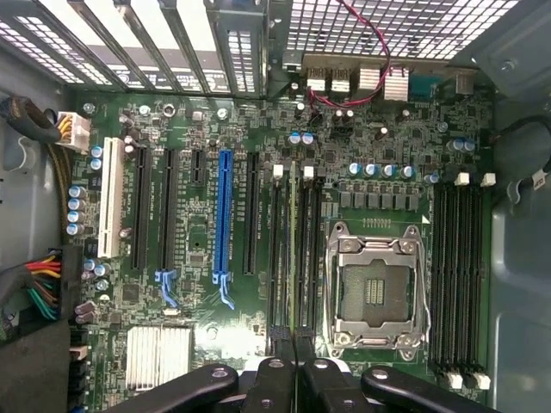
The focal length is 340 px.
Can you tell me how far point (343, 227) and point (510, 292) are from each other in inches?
5.06

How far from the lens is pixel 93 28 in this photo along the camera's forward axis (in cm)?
17.1

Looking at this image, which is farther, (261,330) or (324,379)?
(261,330)

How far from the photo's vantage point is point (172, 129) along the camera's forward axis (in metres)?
0.256

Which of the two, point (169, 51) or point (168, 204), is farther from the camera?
point (168, 204)

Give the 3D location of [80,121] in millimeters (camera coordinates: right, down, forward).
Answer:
(-138, -63, 239)

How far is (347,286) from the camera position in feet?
0.835

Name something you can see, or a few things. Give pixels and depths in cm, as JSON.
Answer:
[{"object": "square silver processor socket", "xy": [376, 288], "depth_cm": 25.5}]

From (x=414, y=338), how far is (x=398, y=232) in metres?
0.081

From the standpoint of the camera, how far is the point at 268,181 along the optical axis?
25.7cm

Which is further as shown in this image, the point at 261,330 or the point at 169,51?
the point at 261,330

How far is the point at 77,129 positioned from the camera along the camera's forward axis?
234 millimetres

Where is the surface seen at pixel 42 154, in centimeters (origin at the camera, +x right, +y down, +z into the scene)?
(-15.8, -3.8, 22.9)

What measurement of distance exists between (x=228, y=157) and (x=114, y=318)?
0.477ft

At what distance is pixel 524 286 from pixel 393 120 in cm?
15.0

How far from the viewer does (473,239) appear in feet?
0.847

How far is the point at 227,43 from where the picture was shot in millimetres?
178

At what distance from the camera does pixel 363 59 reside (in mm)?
228
